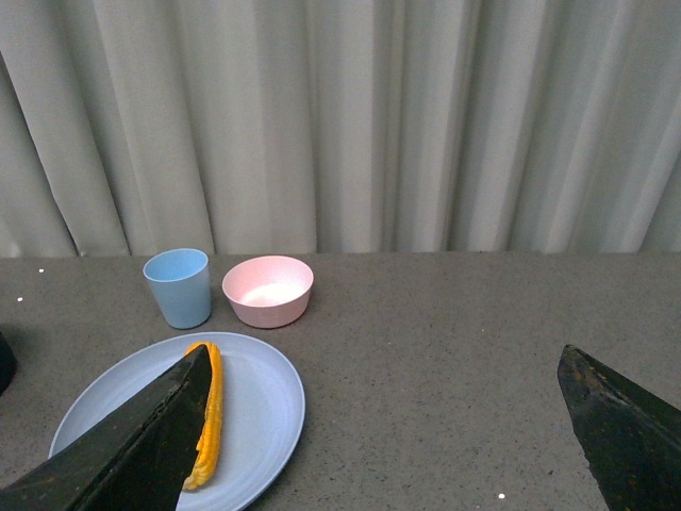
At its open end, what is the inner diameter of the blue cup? 7.0cm.
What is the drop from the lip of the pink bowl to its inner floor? 4.2cm.
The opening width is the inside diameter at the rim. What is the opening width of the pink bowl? 11.2cm.
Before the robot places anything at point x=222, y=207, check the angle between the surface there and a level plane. 86°.
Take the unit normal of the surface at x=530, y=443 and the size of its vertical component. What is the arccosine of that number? 0°.
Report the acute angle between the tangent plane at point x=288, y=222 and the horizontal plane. 84°.
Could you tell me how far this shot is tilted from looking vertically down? 61°.
